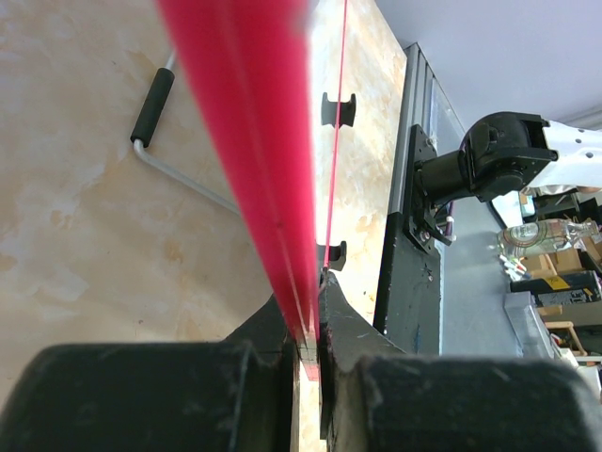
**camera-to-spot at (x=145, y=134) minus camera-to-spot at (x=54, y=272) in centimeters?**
It's 4.3 centimetres deeper.

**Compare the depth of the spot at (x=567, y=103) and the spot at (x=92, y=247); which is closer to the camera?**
That would be the spot at (x=92, y=247).

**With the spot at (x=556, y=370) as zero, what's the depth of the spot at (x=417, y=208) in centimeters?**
The spot at (x=417, y=208) is 41.6 centimetres farther back.

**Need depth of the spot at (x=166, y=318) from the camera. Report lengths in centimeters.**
Depth: 19.1 centimetres.

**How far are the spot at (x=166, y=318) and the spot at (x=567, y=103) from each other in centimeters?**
79.3 centimetres

